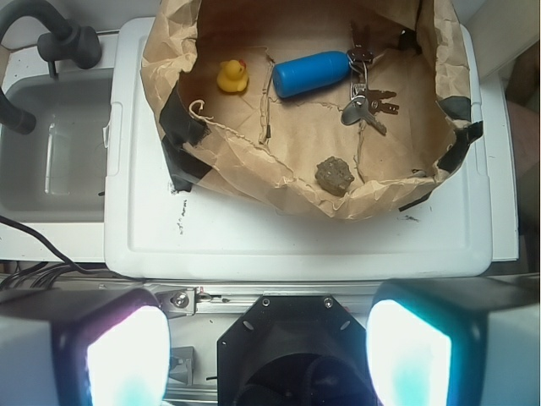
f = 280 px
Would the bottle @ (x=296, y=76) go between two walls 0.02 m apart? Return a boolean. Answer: False
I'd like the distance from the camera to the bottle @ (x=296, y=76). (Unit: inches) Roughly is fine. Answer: That's 11 in.
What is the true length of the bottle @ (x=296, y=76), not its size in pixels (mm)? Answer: It's about 79 mm long.
